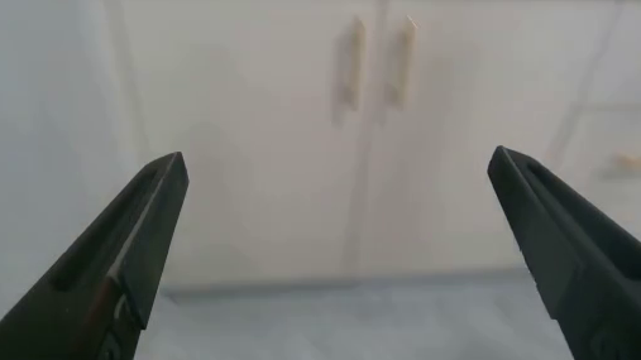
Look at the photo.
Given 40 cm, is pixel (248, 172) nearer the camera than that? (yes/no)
no
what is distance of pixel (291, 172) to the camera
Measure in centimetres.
~78.3 cm
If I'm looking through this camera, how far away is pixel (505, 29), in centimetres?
~69.6 cm
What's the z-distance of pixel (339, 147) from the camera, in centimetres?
~77.1 cm
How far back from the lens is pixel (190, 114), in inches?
~26.9 in
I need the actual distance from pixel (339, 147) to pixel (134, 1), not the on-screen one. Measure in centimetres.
~40.3 cm
